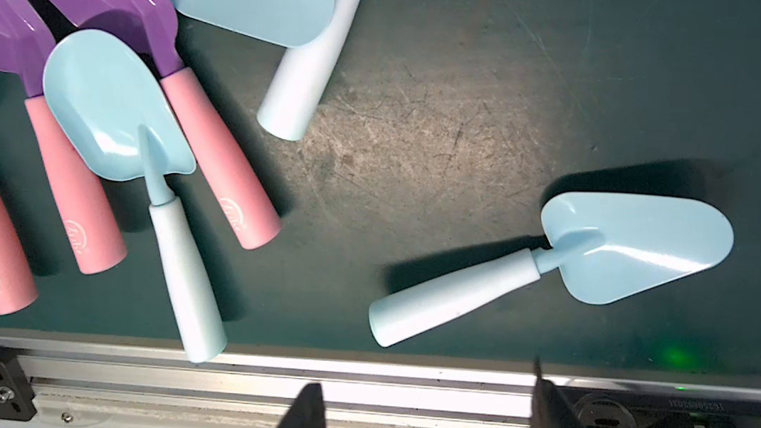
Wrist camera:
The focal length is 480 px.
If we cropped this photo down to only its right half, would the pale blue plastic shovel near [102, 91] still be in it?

no

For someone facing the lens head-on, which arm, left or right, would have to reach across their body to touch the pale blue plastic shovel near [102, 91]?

left

